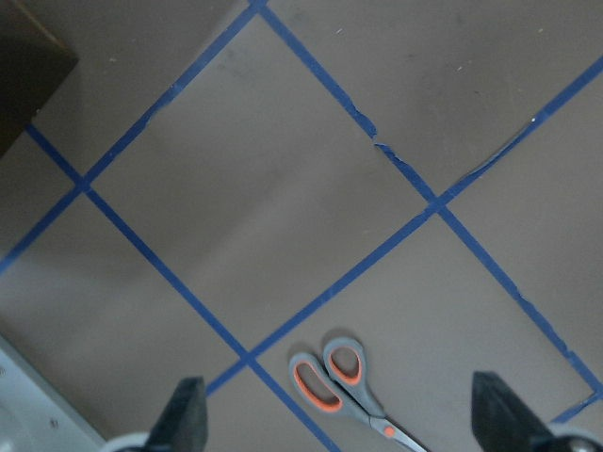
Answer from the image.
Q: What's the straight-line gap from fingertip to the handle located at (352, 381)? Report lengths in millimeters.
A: 282 millimeters
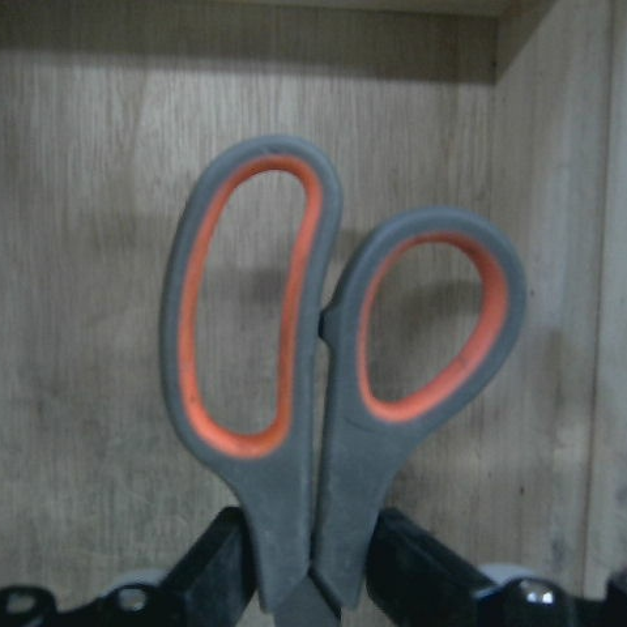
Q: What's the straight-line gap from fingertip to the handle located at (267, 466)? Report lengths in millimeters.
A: 39 millimeters
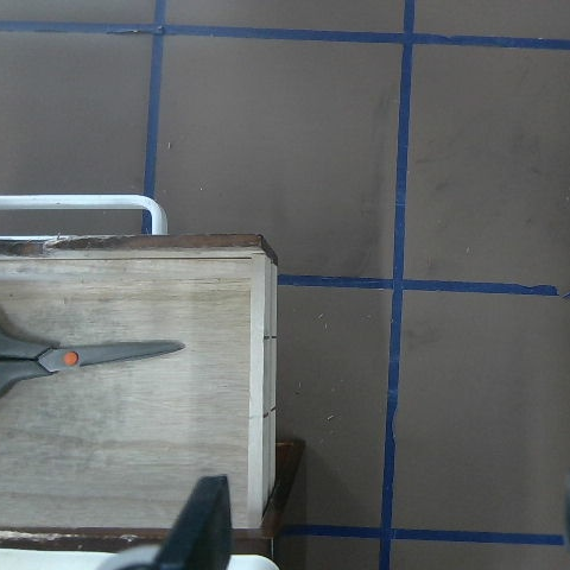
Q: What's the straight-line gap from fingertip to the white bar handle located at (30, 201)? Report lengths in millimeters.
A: 360 millimeters
